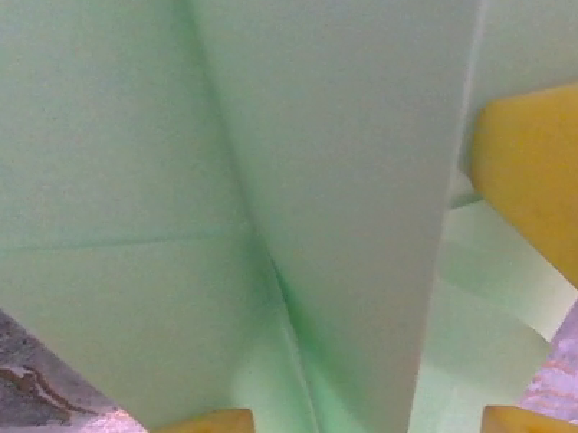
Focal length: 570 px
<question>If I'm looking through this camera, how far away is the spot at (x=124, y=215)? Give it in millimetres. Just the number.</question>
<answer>96</answer>
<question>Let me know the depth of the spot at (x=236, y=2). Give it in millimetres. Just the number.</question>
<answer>92</answer>
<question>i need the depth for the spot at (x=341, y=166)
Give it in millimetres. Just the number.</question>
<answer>101</answer>
